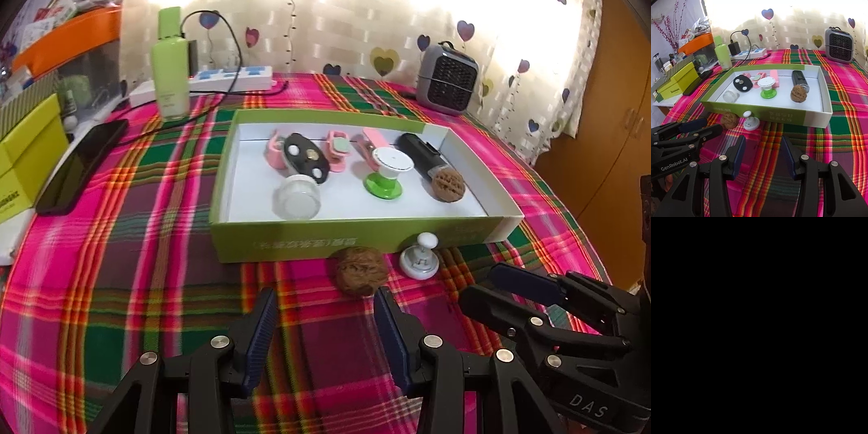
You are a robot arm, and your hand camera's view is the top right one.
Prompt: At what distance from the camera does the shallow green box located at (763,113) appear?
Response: 0.152 metres

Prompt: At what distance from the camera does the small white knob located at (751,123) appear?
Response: 0.151 metres

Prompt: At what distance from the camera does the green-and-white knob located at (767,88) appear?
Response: 0.191 metres

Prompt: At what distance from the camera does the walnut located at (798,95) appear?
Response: 0.161 metres

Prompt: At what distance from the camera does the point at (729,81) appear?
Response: 0.277 metres

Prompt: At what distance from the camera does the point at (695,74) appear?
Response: 0.442 metres

